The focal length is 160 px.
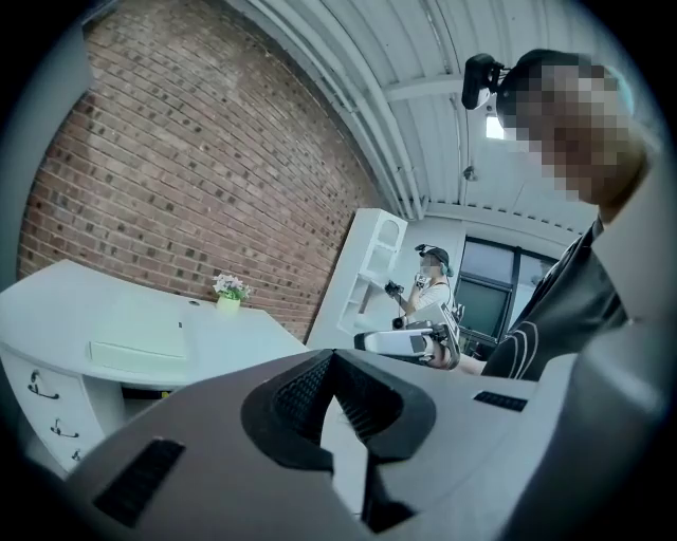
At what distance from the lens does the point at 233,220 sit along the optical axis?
2.655ft

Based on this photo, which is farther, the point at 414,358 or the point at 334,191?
the point at 334,191

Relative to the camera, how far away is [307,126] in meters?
0.97

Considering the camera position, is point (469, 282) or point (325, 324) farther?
point (469, 282)

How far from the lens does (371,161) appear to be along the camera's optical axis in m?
1.63

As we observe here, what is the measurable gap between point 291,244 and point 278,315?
57.4 centimetres

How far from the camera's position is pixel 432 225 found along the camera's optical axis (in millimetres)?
2317

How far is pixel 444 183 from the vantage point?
73.19 inches

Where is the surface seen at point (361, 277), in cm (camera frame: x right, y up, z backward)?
(23.4, -7.2, -145.6)

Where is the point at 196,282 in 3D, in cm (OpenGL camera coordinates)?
(-76.9, -7.2, -71.4)

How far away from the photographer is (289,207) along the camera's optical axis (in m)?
1.07

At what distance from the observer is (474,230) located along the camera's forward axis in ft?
6.65

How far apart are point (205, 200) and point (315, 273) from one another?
1.01 m

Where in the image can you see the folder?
(139, 343)

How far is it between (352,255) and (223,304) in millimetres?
1110

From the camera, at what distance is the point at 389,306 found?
6.642 ft

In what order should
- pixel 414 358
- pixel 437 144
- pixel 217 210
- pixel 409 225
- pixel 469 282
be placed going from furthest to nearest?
pixel 409 225
pixel 469 282
pixel 437 144
pixel 217 210
pixel 414 358

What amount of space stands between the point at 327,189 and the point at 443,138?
57.67 inches
